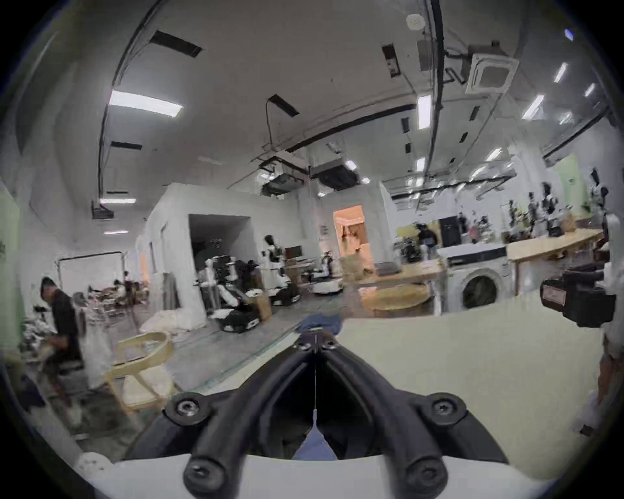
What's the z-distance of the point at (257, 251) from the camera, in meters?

5.006 meters from the camera.

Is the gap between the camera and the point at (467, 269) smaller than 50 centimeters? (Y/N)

N

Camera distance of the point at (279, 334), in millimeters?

The point at (279, 334) sits about 2404 millimeters away.

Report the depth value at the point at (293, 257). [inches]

225.4 inches or so.

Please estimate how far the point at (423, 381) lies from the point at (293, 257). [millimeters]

Looks like 5379 millimeters.

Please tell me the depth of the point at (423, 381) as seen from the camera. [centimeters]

Estimated at 43.7 centimeters.

